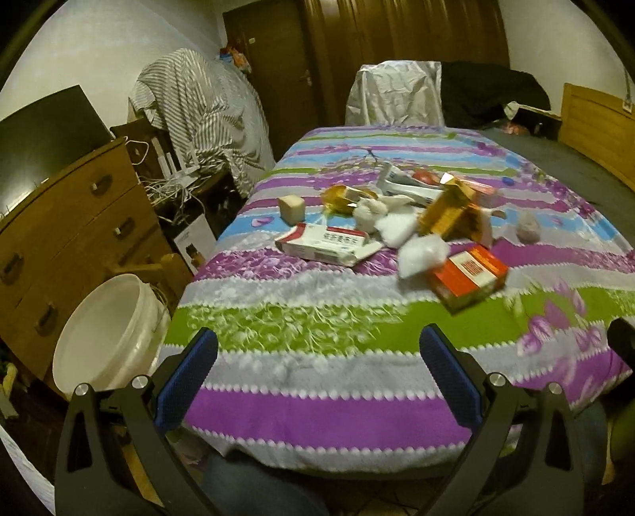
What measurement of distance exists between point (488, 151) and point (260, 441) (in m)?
1.031

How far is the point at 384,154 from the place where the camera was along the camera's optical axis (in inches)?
27.36

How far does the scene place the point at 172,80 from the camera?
0.936 meters

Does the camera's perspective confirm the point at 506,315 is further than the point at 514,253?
No

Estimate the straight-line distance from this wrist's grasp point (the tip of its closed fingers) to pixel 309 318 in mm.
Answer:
115

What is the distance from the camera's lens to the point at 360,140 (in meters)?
0.884

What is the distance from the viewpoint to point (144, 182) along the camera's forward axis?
1.008m

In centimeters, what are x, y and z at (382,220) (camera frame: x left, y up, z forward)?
(-9.2, 6.1, 34.6)

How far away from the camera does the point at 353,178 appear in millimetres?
555

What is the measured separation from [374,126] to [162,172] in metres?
1.234

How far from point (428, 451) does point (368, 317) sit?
0.463ft

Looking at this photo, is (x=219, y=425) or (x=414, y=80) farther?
(x=414, y=80)

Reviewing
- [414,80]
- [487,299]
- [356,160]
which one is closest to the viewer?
[487,299]

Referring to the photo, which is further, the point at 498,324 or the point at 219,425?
the point at 498,324

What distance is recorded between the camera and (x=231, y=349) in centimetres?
22.0

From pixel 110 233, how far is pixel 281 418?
2.752 feet

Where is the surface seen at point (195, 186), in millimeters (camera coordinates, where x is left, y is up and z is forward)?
(636, 391, 1088)

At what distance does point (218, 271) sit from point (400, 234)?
0.860 feet

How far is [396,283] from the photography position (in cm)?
26.2

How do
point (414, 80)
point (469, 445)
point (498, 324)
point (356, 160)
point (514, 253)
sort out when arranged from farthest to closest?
point (414, 80)
point (356, 160)
point (514, 253)
point (498, 324)
point (469, 445)

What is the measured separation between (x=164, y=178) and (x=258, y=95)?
165.6 cm

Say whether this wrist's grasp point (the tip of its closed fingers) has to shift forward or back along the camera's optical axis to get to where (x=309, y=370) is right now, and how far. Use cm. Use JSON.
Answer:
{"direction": "forward", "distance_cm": 6.6}

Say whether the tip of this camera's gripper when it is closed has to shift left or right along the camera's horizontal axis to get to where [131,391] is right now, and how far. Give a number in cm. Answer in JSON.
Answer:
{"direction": "left", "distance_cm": 6.3}

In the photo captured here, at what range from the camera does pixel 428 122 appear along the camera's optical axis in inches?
53.98

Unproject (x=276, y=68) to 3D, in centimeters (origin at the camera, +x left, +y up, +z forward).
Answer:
(45.5, 205.9, 194.6)

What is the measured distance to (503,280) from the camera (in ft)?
0.740

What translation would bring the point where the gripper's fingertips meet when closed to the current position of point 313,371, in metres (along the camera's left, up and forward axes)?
(0.005, -0.059, 0.065)
